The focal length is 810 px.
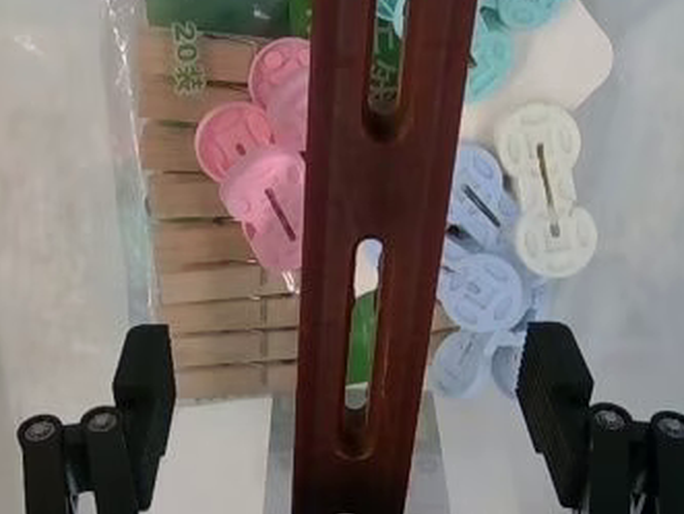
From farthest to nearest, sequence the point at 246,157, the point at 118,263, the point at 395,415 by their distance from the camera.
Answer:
1. the point at 118,263
2. the point at 246,157
3. the point at 395,415

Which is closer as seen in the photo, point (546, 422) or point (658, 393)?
point (546, 422)

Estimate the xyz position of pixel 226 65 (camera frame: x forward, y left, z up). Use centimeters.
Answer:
(22.8, 3.3, 5.4)

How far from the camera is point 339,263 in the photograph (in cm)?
12.4

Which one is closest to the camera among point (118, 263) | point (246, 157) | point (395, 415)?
point (395, 415)

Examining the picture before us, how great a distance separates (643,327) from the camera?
0.31 m

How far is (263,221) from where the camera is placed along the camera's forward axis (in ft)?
0.75

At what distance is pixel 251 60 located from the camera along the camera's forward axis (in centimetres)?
22.6

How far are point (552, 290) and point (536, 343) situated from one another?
0.407 feet

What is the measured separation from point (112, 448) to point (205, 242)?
0.369ft

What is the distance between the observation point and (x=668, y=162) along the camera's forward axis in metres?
0.27

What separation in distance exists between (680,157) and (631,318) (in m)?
0.06

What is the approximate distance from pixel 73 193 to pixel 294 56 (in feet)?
0.33

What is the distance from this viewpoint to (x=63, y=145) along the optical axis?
263 mm

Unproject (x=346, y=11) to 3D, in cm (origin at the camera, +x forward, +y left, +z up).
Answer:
(10.7, 0.0, 3.2)

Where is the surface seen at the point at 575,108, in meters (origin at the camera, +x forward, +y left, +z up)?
(0.242, -0.068, 0.043)

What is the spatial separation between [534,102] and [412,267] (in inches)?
5.16

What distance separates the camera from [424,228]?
121 mm

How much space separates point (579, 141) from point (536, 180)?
17mm

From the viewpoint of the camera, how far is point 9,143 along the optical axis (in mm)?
264

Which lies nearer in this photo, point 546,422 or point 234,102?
point 546,422

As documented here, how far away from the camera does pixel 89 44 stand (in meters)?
0.25

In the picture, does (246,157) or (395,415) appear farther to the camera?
(246,157)
